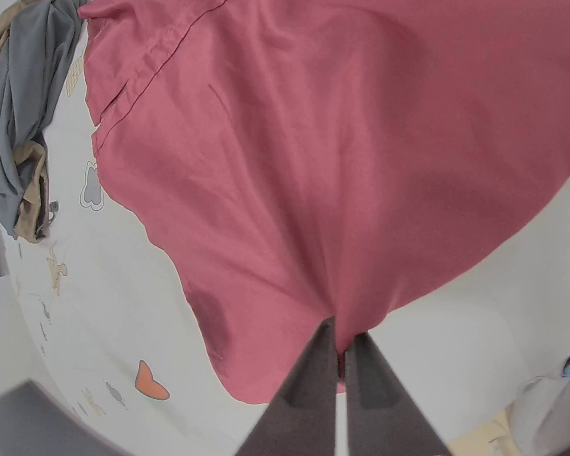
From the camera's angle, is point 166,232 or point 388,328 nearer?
point 388,328

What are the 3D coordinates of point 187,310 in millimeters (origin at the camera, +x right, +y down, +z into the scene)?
(-71, 59, 157)

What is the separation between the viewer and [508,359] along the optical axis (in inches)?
3.49

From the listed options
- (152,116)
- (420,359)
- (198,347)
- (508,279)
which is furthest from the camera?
(198,347)

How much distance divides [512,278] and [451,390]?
8.5 cm

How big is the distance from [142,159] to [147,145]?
0.010 m

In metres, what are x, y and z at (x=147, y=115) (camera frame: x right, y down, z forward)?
(-0.100, -0.074, 0.139)

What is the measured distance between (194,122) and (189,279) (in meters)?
0.094

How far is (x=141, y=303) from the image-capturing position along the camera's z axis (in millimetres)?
176

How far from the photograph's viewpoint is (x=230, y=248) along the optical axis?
0.403 ft

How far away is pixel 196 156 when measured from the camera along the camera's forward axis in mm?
127

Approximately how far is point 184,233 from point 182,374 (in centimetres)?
13.3

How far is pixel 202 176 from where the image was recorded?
0.417ft

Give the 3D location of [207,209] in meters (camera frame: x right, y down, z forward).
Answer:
(-0.043, -0.010, 0.126)

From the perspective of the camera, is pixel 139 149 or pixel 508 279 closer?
pixel 508 279

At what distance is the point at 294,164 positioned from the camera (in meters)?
0.109

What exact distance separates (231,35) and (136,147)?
98mm

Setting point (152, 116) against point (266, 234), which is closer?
point (266, 234)

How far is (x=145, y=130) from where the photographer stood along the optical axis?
0.141 meters

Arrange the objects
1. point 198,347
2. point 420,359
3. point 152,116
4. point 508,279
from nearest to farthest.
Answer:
point 508,279
point 420,359
point 152,116
point 198,347

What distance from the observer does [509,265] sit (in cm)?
8.3

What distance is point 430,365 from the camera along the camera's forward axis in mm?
106

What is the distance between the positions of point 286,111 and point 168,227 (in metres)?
0.099
